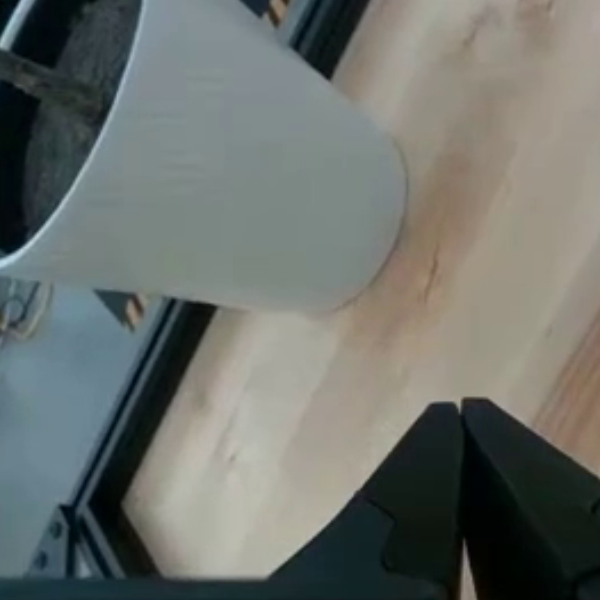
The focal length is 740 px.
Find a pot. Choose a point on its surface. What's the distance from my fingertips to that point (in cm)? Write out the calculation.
Where the fingertips would meet: at (453, 432), depth ~ 11.0 cm
Pot: at (233, 201), depth ~ 24.5 cm
Forward = object depth - fingertip depth = 24.5 - 11.0 = 13.5 cm
Right of the fingertips ~ -6.0 cm
Down from the fingertips ~ -5.3 cm
Total distance = sqrt(forward**2 + right**2 + down**2) = sqrt(13.5**2 + (-6.0)**2 + (-5.3)**2) = 15.7 cm
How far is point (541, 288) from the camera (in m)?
0.26
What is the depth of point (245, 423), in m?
0.35
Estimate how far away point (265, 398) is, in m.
0.35
